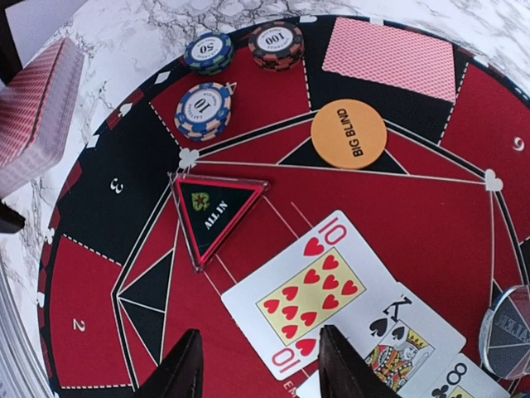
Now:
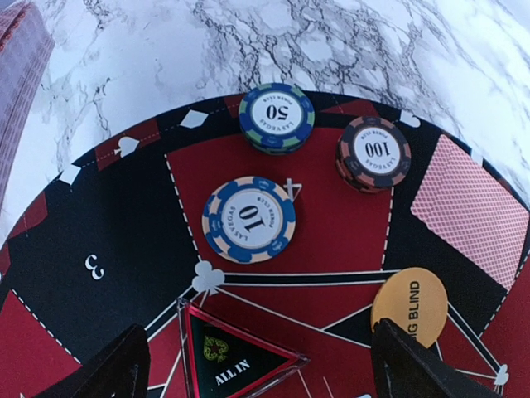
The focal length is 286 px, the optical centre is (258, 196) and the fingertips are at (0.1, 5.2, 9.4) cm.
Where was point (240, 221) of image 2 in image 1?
[196, 110]
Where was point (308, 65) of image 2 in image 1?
[228, 20]
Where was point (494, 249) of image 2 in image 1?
[419, 74]
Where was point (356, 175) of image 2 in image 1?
[263, 57]
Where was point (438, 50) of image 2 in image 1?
out of view
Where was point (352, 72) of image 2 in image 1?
[259, 10]
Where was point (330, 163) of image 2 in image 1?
[252, 64]
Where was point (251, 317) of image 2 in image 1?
[223, 172]
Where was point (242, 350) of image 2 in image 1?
[219, 194]
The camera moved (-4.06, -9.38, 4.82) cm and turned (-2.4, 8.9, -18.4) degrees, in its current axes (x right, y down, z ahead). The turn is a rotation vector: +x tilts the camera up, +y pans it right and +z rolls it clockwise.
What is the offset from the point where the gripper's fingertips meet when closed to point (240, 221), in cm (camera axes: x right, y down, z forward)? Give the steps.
Same point in image 1: (196, 110)
Lens distortion: small
With the camera's turn undone = (196, 110) rotated by (2.4, -8.9, 18.4) degrees = (182, 70)
Shift in y = 70 - 221 = -151 px
Pixels from centre = 70 - 196 = -126 px
Depth = (focal length × move down - pixels from centre × move ahead) / shift = (286 × (-9.38) - (-126) × 4.82) / (-151) = (-2682.68 - (-607.32)) / (-151) = -2075.36 / (-151) = 13.7 cm
Right of the camera = (x - centre x) × depth / focal length = (240 - 258) × 13.7 / 286 = -0.9 cm
Down from the camera = (y - centre y) × depth / focal length = (221 - 196) × 13.7 / 286 = 1.2 cm
Offset = (right, down, depth) - fingertips = (-0.9, 1.2, 13.7) - (0.1, 5.2, 9.4) = (-1.0, -4.0, 4.3) cm
If I closed now, would that point be between the fingertips? no
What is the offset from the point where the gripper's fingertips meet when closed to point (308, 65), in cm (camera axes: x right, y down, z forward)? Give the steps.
Same point in image 1: (228, 20)
Lens distortion: too large to triangulate
Depth ≈ 17.3 cm
Right of the camera ≈ 3.3 cm
Down from the camera ≈ -8.6 cm
Offset = (right, down, depth) - fingertips = (3.3, -8.6, 17.3) - (0.1, 5.2, 9.4) = (3.2, -13.8, 7.9) cm
If I closed now, would that point be between the fingertips? no
